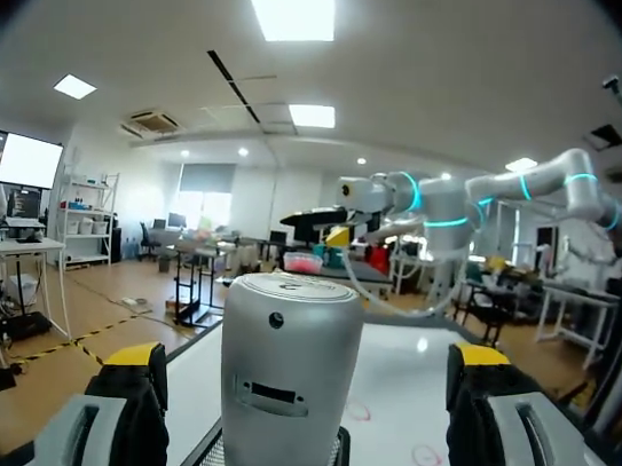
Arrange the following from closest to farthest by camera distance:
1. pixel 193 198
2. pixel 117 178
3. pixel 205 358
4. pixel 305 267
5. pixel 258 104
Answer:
pixel 205 358 < pixel 305 267 < pixel 258 104 < pixel 117 178 < pixel 193 198

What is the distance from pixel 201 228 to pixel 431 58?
8.595 ft

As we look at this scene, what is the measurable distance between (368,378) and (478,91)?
272.8 centimetres

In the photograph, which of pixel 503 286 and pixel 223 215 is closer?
pixel 503 286

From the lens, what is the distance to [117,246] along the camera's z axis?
376.0cm

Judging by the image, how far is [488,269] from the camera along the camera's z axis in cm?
364.7

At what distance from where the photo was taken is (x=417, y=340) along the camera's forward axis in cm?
49.9

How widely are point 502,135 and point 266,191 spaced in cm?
445.2

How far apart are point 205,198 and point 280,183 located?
169.6 centimetres

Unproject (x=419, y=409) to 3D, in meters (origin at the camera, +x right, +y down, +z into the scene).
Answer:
(0.150, 0.239, 0.242)

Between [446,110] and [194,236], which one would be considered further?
[446,110]

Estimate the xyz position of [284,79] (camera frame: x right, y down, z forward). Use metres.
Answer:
(-0.288, -1.702, 2.288)

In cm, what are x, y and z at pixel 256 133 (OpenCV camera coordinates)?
(-92.7, -169.8, 380.7)

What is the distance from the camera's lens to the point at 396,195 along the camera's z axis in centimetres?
49.4

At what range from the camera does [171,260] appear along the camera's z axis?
4413 millimetres

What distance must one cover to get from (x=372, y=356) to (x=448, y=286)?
1.950m

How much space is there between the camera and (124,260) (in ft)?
13.164

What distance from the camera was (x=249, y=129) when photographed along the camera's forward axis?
3767 millimetres

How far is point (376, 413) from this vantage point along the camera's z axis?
23.8cm

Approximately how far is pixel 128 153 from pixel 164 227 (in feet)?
6.261

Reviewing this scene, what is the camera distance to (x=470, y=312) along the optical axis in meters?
2.105

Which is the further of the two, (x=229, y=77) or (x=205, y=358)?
(x=229, y=77)

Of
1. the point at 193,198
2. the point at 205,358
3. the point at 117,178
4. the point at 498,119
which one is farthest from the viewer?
the point at 193,198
